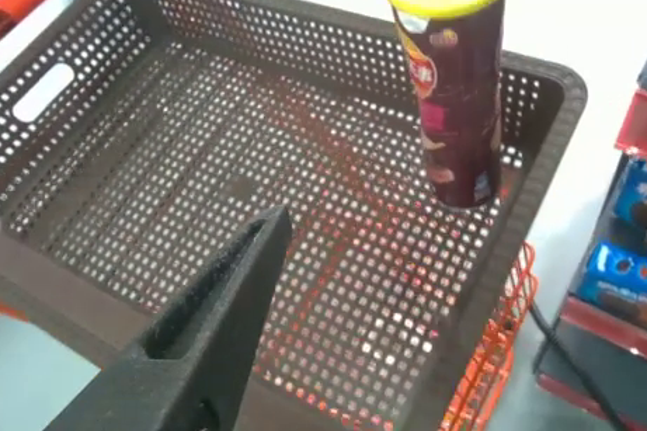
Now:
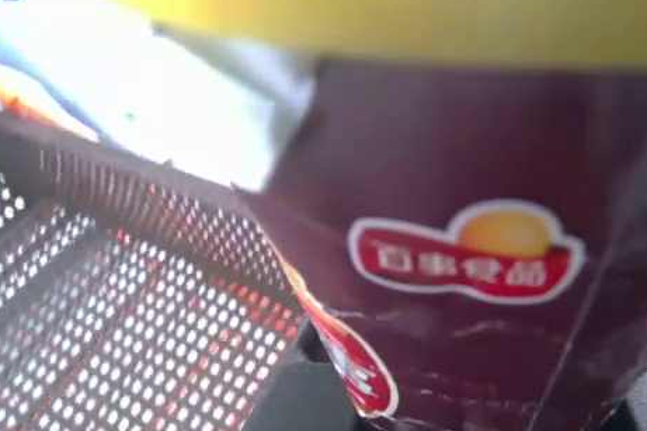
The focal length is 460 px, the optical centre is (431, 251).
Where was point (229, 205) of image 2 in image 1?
[311, 15]
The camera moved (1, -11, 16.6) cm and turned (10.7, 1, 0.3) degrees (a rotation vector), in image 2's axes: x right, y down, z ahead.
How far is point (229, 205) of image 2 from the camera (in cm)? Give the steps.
In image 1: (311, 15)
Lens distortion: small
With the camera's turn undone = (311, 15) rotated by (-10.7, -1, -0.3) degrees = (310, 115)
Disparity in y = 115 - 205 = -90 px
Pixels from centre = 115 - 251 = -136 px
Depth = (focal length × move down - pixels from centre × move ahead) / disparity = (460 × (-11) - (-136) × 16.6) / (-90) = (-5060 - (-2257.6)) / (-90) = -2802.4 / (-90) = 31.1 cm
